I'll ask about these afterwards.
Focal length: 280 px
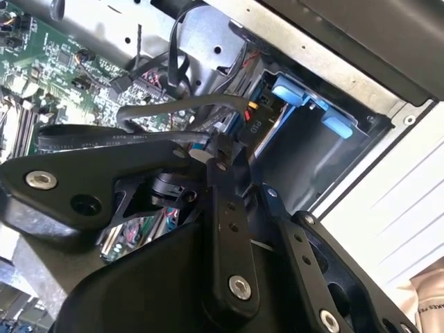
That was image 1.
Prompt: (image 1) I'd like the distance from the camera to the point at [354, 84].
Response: 0.124 m

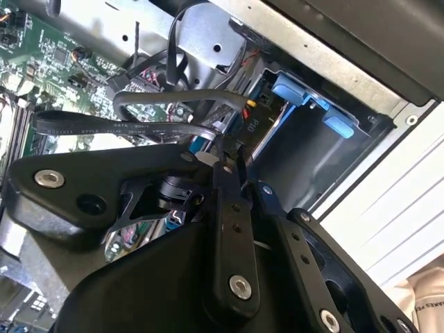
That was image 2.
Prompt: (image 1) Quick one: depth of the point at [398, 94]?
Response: 0.124 m

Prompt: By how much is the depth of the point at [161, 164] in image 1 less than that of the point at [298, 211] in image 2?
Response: 0.021 m

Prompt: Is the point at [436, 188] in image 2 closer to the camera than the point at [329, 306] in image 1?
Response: No

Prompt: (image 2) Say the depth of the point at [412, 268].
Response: 0.391 m

